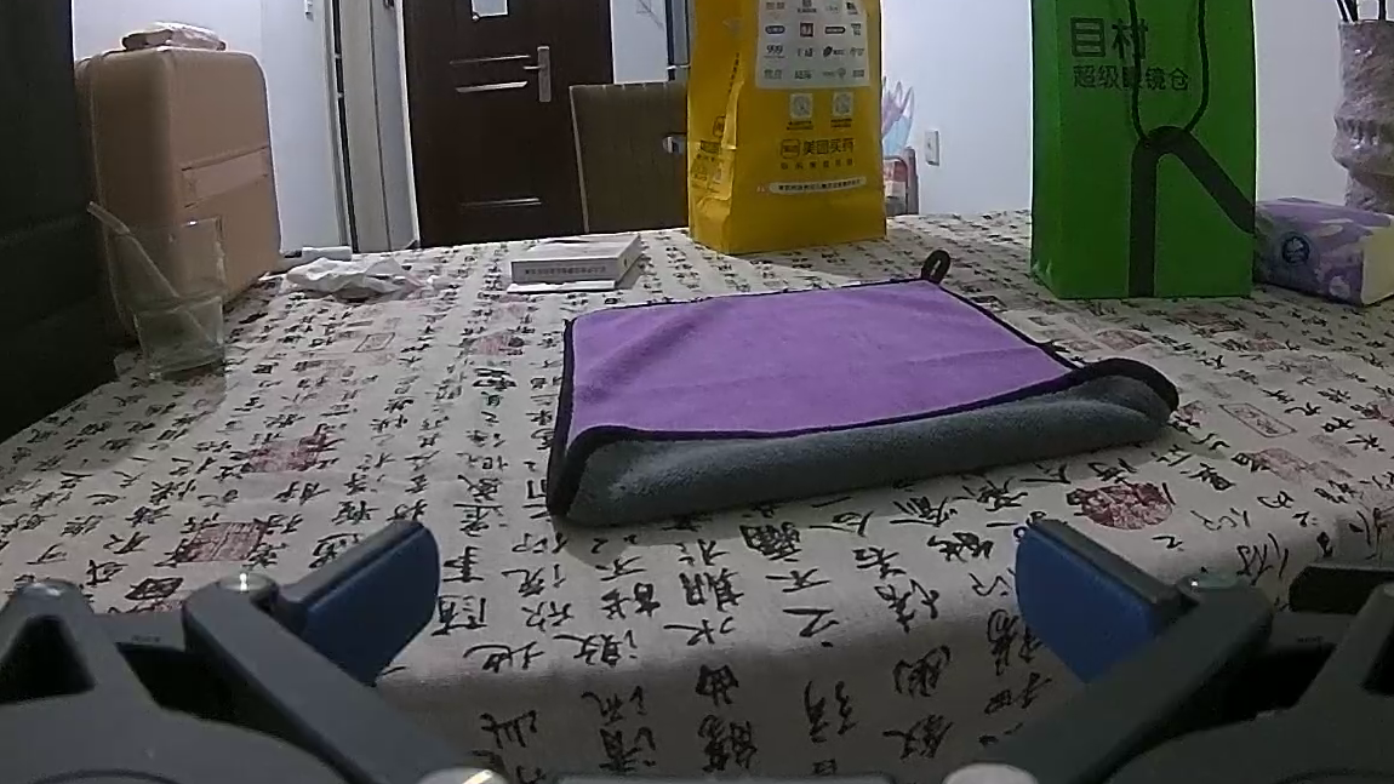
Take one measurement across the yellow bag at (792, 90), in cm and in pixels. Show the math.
Real size ~ 19.3 cm
Endpoints: (689, 93), (879, 89)
Apparent size = sqrt((879 - 689)**2 + (93 - 89)**2) = 190 px
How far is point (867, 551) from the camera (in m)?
0.328
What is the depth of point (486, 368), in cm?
55.4
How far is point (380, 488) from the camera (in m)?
0.389
